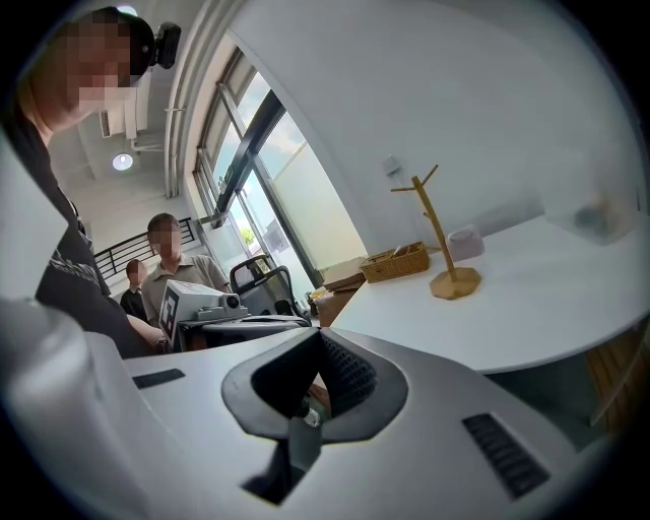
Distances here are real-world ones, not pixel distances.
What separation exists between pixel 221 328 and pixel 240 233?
304.1 cm

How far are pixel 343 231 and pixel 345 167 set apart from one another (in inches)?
24.82

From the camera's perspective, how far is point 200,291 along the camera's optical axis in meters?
0.161

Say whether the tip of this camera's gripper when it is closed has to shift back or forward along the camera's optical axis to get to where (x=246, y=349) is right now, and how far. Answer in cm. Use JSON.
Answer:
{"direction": "back", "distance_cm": 3.8}

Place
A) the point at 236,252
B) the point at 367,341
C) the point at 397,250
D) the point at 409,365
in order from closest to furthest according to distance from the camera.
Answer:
1. the point at 409,365
2. the point at 367,341
3. the point at 397,250
4. the point at 236,252

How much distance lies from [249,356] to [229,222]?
11.085 ft

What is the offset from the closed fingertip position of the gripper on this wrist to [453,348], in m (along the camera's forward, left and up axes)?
(0.115, -0.266, -0.132)

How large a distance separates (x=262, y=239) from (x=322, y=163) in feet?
5.550

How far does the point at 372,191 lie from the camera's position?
2.810 feet

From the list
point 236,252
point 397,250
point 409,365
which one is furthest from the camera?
point 236,252

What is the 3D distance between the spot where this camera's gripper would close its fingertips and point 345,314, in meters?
0.526

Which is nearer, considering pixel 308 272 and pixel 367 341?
pixel 367 341

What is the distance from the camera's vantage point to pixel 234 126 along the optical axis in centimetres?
156.3

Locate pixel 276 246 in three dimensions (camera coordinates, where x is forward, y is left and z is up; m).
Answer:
(2.143, 0.667, 0.143)

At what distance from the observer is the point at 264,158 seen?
1686 mm

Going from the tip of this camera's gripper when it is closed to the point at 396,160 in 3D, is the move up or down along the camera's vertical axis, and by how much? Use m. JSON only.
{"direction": "up", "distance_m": 0.573}

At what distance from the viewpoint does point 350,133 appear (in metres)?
0.776

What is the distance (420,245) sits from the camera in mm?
617

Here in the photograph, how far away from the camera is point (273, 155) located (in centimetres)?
158.7

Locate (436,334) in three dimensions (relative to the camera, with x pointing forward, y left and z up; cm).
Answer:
(27.9, -25.7, -17.9)

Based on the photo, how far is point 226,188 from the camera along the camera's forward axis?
219.3cm

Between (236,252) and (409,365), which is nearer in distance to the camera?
(409,365)

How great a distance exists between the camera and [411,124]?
0.578 m

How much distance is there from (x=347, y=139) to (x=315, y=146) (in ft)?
0.787

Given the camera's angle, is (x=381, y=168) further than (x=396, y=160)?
Yes

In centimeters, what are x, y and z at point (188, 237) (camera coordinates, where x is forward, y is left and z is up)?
(335.2, 365.8, 51.7)

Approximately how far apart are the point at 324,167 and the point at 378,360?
1.101m
